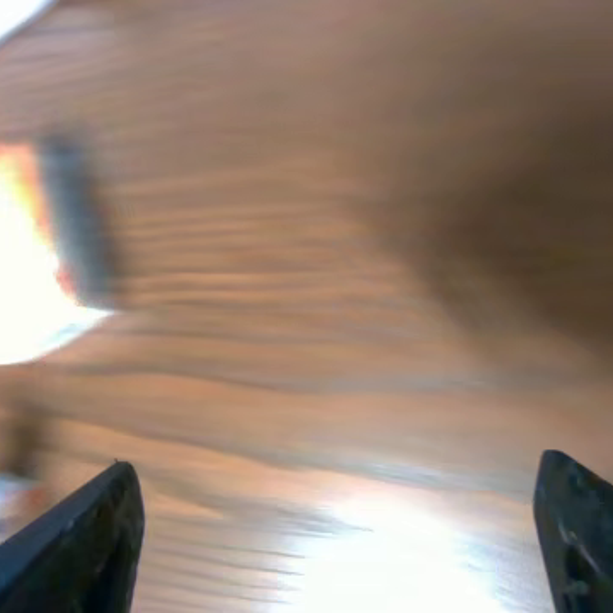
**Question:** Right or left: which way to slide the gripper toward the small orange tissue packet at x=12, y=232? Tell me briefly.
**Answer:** Left, no doubt.

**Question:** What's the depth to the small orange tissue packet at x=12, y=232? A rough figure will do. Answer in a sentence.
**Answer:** That's 21 cm.

